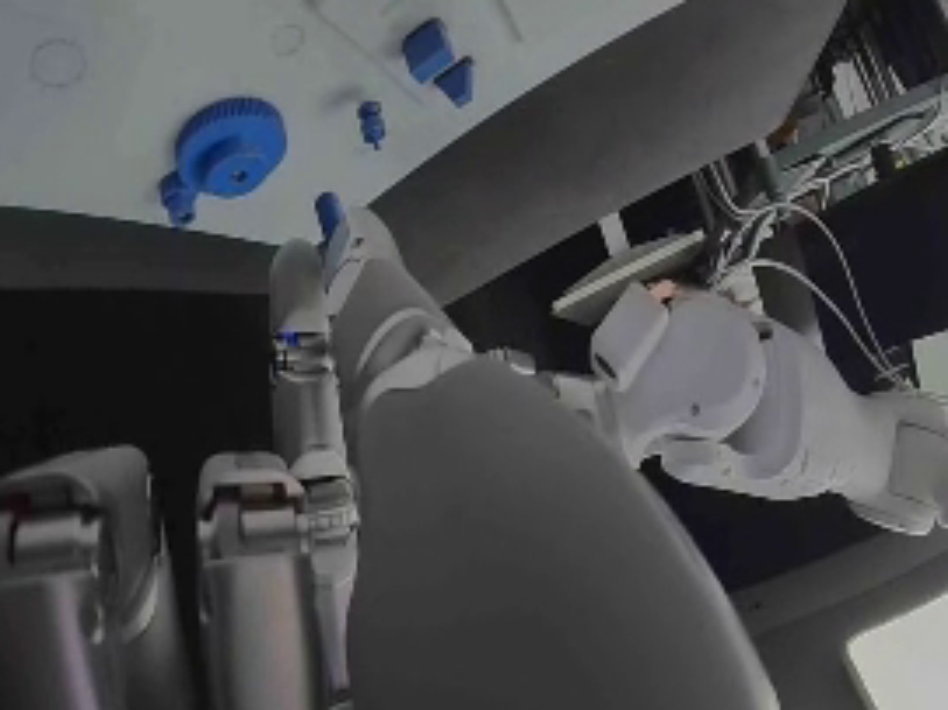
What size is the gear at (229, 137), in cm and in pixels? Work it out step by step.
Physical span: about 4.6 cm
Edge pixels: (229, 99), (229, 197)
Span in pixels = 197 - 99 = 98 px
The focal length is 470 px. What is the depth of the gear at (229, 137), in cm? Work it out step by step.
Depth = focal length * physical span / span in pixels = 470 * 4.6 / 98 = 22.1 cm
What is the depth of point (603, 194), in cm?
59.7
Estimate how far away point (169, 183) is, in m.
0.217
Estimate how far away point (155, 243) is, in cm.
27.9
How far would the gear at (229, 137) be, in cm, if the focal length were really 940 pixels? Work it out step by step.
Depth = focal length * physical span / span in pixels = 940 * 4.6 / 98 = 44.1 cm
